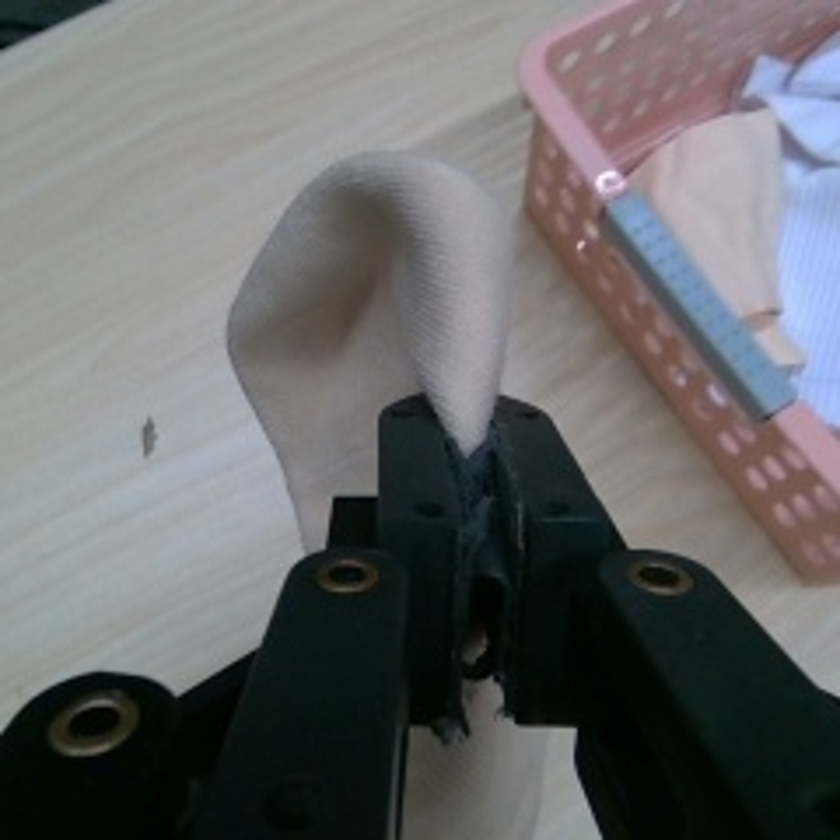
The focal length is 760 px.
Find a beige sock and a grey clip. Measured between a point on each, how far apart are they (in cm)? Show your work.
Beige sock: at (376, 288), depth ~ 13.4 cm
Grey clip: at (705, 295), depth ~ 22.0 cm
Difference in the image plane ~ 9.5 cm
Depth difference = 22.0 - 13.4 = 8.6 cm
Distance = sqrt(difference in the image plane**2 + depth difference**2) = sqrt(9.5**2 + 8.6**2) = 12.8 cm
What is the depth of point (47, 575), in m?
0.287
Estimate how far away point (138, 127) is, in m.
0.351
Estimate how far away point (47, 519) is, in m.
0.294
